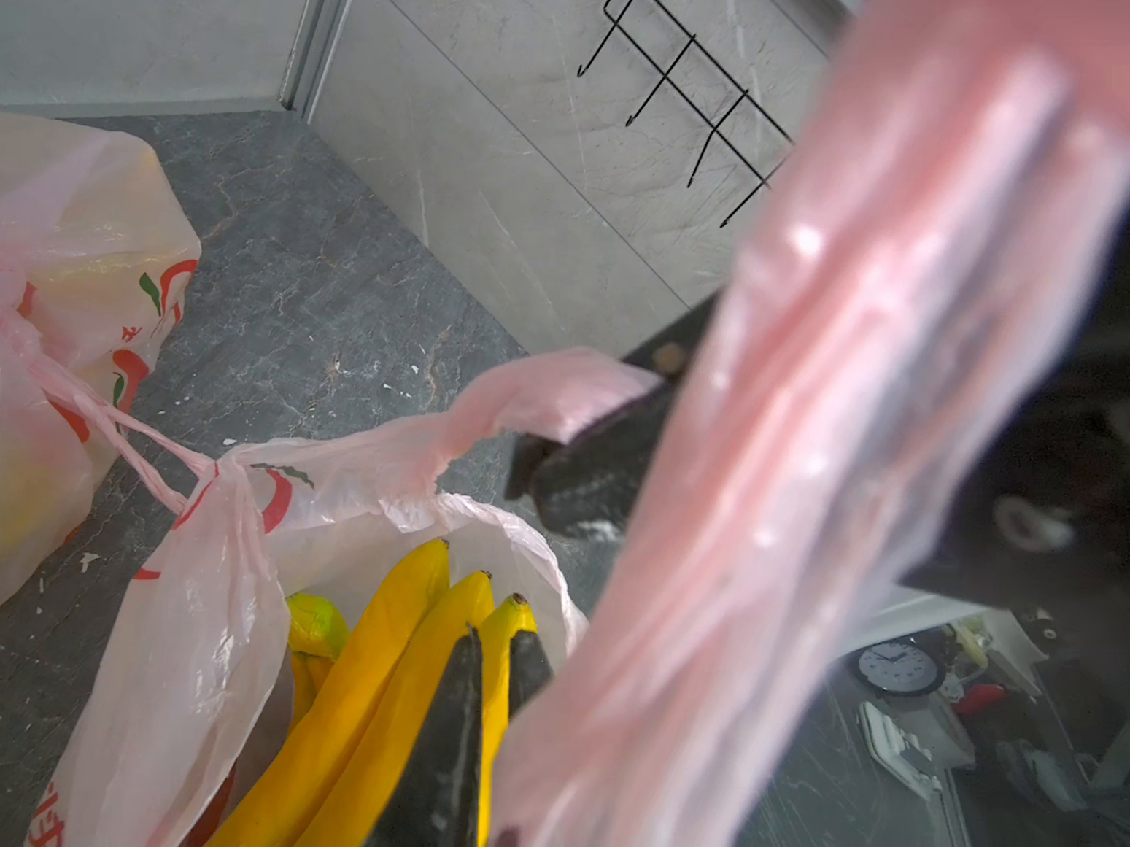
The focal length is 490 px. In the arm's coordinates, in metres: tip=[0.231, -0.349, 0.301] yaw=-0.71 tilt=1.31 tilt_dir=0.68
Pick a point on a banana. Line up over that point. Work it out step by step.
Banana: pixel (348, 815)
Going straight down, the gripper lands at: (213, 826)
Gap right in the image: about -0.008 m (measured parallel to the ground, though from here the point appears right of the landing spot)
Gap up in the image: about -0.017 m (measured parallel to the ground, though from here the point appears above the landing spot)
Image right, in the arm's axes = (cos(yaw), sin(yaw)) = (cos(-0.71), sin(-0.71)) = (0.758, -0.652)
Image up, in the arm's axes = (-sin(yaw), cos(yaw)) = (0.652, 0.758)
Move = gap right * image right + gap up * image up = -0.008 * (0.758, -0.652) + (-0.017) * (0.652, 0.758) = (-0.017, -0.008) m
Goal = tip + move = (0.231, -0.349) + (-0.017, -0.008) = (0.214, -0.357) m
Distance to move = sqrt((-0.017)^2 + (-0.008)^2) = 0.019 m
Lined up before moving (within 0.02 m)? 0.019 < 0.02, so yes
